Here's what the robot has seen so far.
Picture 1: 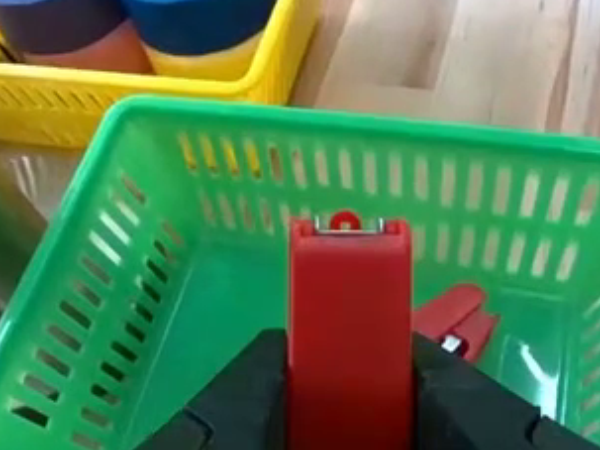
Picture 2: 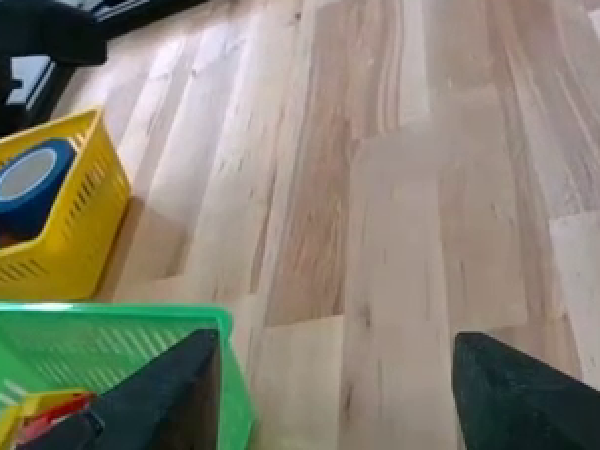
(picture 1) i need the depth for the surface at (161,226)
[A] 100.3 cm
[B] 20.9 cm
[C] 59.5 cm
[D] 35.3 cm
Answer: B
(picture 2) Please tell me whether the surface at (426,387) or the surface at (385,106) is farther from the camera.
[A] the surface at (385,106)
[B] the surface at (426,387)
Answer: A
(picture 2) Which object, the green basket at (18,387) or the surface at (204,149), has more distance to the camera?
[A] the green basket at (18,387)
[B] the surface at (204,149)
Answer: B
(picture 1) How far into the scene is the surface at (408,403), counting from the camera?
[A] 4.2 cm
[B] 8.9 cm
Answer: B
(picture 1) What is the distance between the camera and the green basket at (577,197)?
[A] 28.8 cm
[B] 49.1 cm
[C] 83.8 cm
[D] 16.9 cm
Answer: D
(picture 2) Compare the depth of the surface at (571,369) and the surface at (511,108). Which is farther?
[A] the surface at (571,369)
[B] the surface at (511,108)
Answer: B
